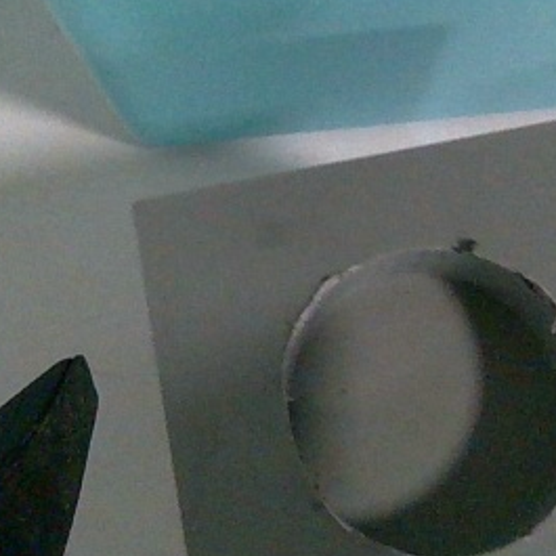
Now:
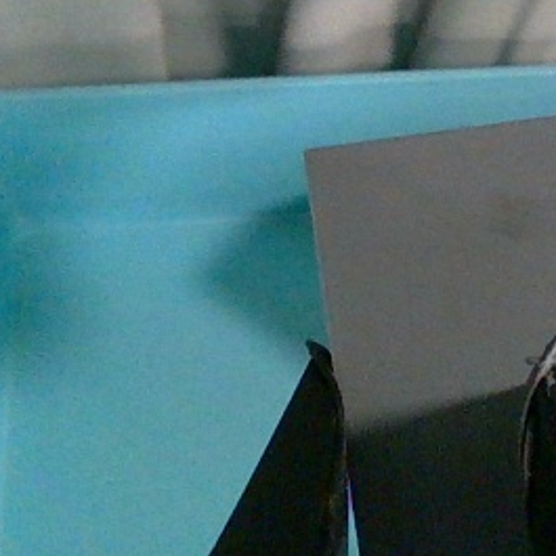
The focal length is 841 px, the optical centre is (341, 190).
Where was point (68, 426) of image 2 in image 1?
out of view
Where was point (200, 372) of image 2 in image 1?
out of view
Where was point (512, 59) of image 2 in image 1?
out of view
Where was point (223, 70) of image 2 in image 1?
out of view
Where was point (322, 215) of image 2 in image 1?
moved
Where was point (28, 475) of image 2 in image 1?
out of view
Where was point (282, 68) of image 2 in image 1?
out of view
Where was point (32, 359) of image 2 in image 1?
out of view
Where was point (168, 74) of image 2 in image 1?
out of view
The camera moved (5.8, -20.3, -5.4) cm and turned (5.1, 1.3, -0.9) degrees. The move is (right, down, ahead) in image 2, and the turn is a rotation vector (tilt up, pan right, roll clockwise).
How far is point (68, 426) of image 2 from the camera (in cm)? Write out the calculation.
Match in image 1: out of view, so can't triangulate
Depth by eye: about 34.6 cm
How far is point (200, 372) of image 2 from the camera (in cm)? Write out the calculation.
Match in image 1: out of view, so can't triangulate
Depth by eye: about 36.4 cm
